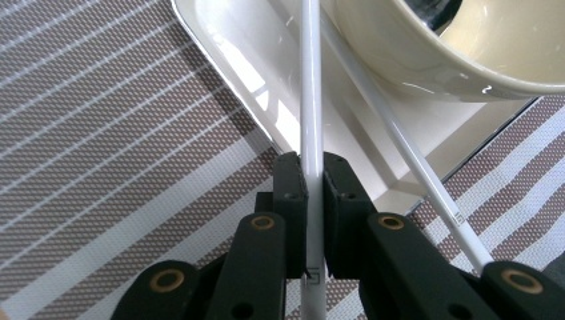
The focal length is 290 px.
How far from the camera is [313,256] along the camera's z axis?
8.7 cm

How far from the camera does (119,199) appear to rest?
0.125 m

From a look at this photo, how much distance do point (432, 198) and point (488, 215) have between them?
0.057 meters

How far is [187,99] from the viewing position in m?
0.132

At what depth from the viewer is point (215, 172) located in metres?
0.132

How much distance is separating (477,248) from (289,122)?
9.0 cm

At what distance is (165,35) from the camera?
133 mm

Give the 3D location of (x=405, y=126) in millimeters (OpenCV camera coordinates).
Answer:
(63, -17, 147)

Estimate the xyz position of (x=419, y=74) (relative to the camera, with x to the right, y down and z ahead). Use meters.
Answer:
(0.047, -0.029, 0.098)

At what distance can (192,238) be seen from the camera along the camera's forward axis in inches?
5.05

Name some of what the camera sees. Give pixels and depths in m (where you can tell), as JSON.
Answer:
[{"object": "tray", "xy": [267, 86], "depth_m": 0.137}, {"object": "bowl", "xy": [460, 46]}]

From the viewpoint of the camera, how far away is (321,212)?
0.089m

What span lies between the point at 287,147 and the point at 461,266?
108mm

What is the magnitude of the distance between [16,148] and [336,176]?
0.431ft

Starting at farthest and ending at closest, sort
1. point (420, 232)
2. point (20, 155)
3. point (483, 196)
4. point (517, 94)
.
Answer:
1. point (483, 196)
2. point (20, 155)
3. point (517, 94)
4. point (420, 232)

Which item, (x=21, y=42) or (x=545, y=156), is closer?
(x=21, y=42)

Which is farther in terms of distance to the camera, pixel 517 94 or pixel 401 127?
pixel 401 127

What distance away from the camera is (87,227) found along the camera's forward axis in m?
0.122
